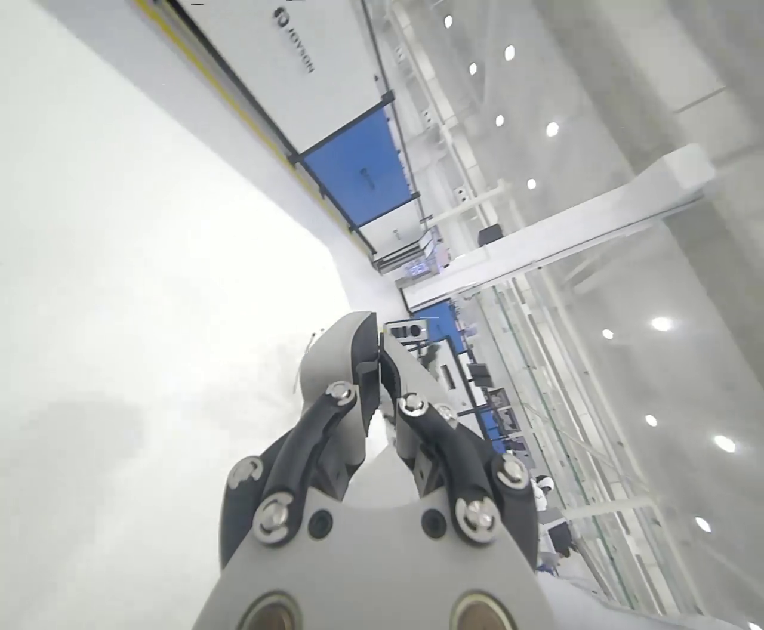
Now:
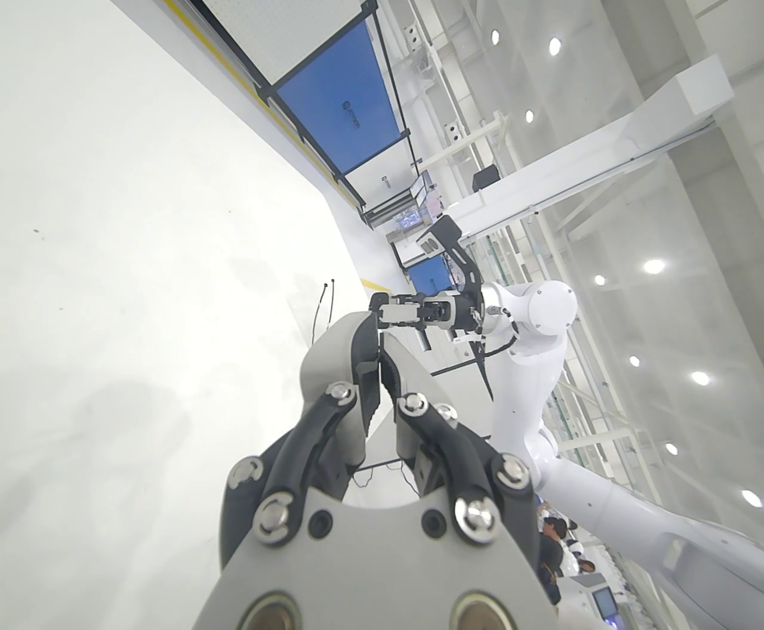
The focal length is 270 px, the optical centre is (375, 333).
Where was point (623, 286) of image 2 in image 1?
[632, 342]
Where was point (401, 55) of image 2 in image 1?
[416, 132]
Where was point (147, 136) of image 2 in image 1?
[174, 208]
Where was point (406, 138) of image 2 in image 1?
[416, 199]
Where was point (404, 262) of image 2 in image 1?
[412, 307]
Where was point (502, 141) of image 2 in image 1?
[506, 204]
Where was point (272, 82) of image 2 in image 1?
[300, 152]
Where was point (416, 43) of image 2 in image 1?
[430, 122]
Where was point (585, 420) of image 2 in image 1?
[603, 484]
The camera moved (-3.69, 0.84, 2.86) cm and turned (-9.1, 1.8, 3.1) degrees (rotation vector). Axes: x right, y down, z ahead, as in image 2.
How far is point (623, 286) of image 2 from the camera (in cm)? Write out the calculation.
Match in image 1: (632, 342)
Lens distortion: small
Corrected for the turn = (632, 342) rotated by (9.1, -1.8, -3.1) degrees = (618, 286)
Disparity in x = 618 − 623 = -5 px, too small to triangulate
Estimated depth ≈ 347.8 cm
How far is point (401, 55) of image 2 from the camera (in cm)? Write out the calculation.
Match in image 1: (416, 132)
Lens distortion: small
Corrected for the turn = (416, 132) rotated by (9.1, -1.8, -3.1) degrees = (399, 55)
Disparity in x = 399 − 401 = -2 px, too small to triangulate
Estimated depth ≈ 403.4 cm
